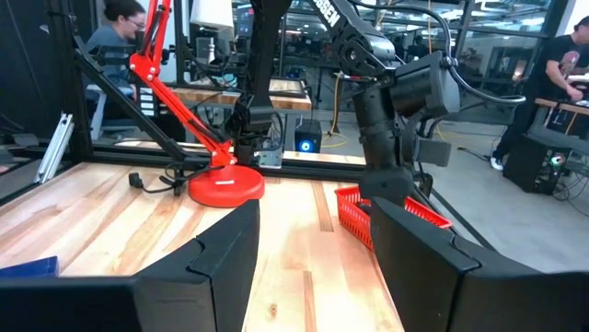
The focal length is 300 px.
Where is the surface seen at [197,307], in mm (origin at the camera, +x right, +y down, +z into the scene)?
(-17, 26, 53)

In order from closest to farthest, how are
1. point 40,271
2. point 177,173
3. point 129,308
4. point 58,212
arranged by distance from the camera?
point 129,308 < point 40,271 < point 58,212 < point 177,173

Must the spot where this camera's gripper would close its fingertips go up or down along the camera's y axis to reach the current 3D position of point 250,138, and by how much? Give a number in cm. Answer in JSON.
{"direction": "up", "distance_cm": 7.2}

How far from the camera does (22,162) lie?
2.059ft

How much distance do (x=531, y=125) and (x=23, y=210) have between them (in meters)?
4.072

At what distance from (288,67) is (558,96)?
306.5 cm

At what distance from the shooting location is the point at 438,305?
0.217 ft

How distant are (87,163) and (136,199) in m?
0.221

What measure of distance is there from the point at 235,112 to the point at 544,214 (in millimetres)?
2955

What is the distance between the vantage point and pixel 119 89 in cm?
60.8

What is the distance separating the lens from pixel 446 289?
0.206ft

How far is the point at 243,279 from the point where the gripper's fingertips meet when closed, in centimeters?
3.8

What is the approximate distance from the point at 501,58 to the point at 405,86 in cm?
502.4

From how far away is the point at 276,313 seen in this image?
33.3 cm

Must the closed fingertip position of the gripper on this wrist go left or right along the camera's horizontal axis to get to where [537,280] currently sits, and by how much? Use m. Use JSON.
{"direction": "right", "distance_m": 0.024}

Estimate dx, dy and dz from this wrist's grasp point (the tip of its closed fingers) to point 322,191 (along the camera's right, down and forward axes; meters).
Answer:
(0.053, 0.040, 0.527)

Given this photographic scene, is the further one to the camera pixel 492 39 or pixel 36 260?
pixel 492 39

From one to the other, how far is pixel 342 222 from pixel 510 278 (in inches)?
18.52

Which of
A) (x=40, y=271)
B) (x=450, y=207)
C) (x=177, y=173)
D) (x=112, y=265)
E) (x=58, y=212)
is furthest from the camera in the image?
(x=450, y=207)

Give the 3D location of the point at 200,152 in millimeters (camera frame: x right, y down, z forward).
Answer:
(-205, -24, 669)

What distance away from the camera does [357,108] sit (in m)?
0.411

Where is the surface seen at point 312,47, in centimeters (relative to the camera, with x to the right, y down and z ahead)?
(27.5, -159.9, 414.6)

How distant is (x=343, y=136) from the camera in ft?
12.630

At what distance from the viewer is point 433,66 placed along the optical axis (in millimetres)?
341

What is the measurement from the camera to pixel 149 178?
61.8 centimetres

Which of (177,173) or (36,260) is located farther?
(177,173)

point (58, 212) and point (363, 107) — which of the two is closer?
point (363, 107)
